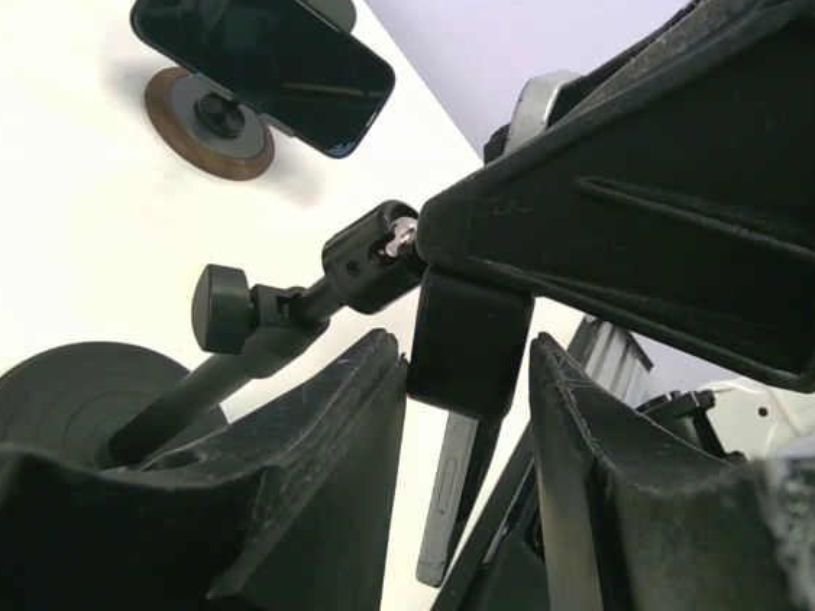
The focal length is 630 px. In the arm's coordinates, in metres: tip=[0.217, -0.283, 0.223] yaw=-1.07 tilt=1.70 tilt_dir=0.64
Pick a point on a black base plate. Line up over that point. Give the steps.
Black base plate: at (77, 390)
Where the gripper would land: (85, 597)
Error right in the image ≈ -0.045 m
Error up in the image ≈ 0.069 m
Image right, in the arm's axes = (cos(yaw), sin(yaw)) = (cos(-1.07), sin(-1.07)) = (0.480, -0.877)
Image up, in the arm's axes = (-sin(yaw), cos(yaw)) = (0.877, 0.480)
Move = error right * image right + error up * image up = -0.045 * (0.480, -0.877) + 0.069 * (0.877, 0.480) = (0.039, 0.073) m
Goal = tip + move = (0.217, -0.283) + (0.039, 0.073) = (0.256, -0.210) m
Length of the move = sqrt(0.039^2 + 0.073^2) = 0.083 m
Lined up to begin with (within 0.02 m)? 0.083 >= 0.02, so no
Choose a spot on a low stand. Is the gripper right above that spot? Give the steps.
Low stand: at (213, 132)
Where the gripper would land: (85, 597)
Error right in the image ≈ -0.062 m (measured parallel to the ground, though from here the point appears right of the landing spot)
Error up in the image ≈ 0.279 m
Image right, in the arm's axes = (cos(yaw), sin(yaw)) = (cos(-1.07), sin(-1.07)) = (0.480, -0.877)
Image up, in the arm's axes = (-sin(yaw), cos(yaw)) = (0.877, 0.480)
Move = error right * image right + error up * image up = -0.062 * (0.480, -0.877) + 0.279 * (0.877, 0.480) = (0.215, 0.188) m
Goal = tip + move = (0.217, -0.283) + (0.215, 0.188) = (0.432, -0.095) m
Length of the move = sqrt(0.215^2 + 0.188^2) = 0.286 m
Lined up (within 0.02 m)? 0.286 >= 0.02, so no
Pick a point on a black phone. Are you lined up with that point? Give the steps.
Black phone: at (217, 16)
Where the gripper would land: (85, 597)
Error right in the image ≈ -0.100 m (measured parallel to the ground, though from here the point appears right of the landing spot)
Error up in the image ≈ 0.268 m
Image right, in the arm's axes = (cos(yaw), sin(yaw)) = (cos(-1.07), sin(-1.07)) = (0.480, -0.877)
Image up, in the arm's axes = (-sin(yaw), cos(yaw)) = (0.877, 0.480)
Move = error right * image right + error up * image up = -0.100 * (0.480, -0.877) + 0.268 * (0.877, 0.480) = (0.187, 0.216) m
Goal = tip + move = (0.217, -0.283) + (0.187, 0.216) = (0.404, -0.067) m
Length of the move = sqrt(0.187^2 + 0.216^2) = 0.286 m
Lined up (within 0.02 m)? 0.286 >= 0.02, so no
